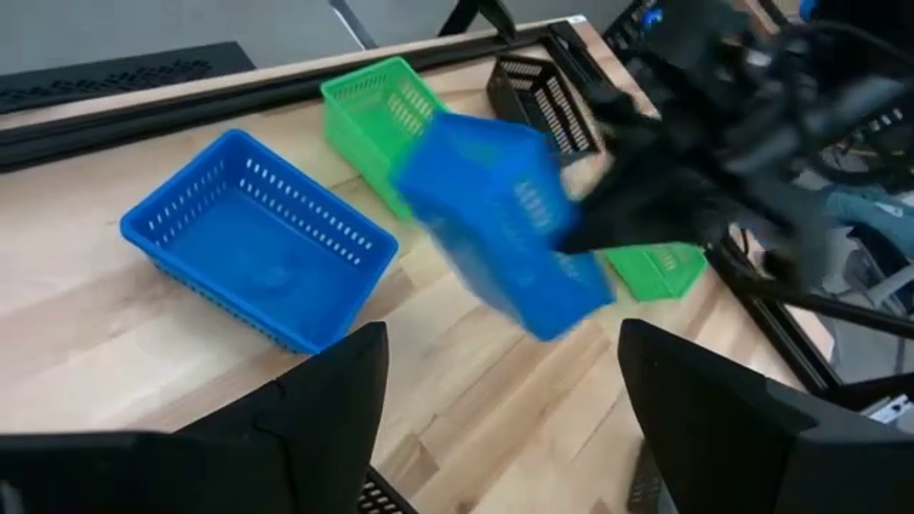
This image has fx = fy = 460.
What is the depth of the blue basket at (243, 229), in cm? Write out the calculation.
Actual span ≈ 11.7 cm
Edge pixels: (215, 302), (303, 176)
Span in pixels = √((303 − 215)² + (302 − 176)²) = 154 px
Depth = focal length × actual span / span in pixels = 460 × 11.7 / 154 = 34.9 cm
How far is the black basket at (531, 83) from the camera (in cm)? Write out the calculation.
Actual span ≈ 16.8 cm
Edge pixels: (509, 56), (565, 164)
Span in pixels = √((565 − 509)² + (164 − 56)²) = 122 px
Depth = focal length × actual span / span in pixels = 460 × 16.8 / 122 = 63.3 cm
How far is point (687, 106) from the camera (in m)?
0.246
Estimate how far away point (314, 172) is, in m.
0.445
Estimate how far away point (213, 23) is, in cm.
154.6
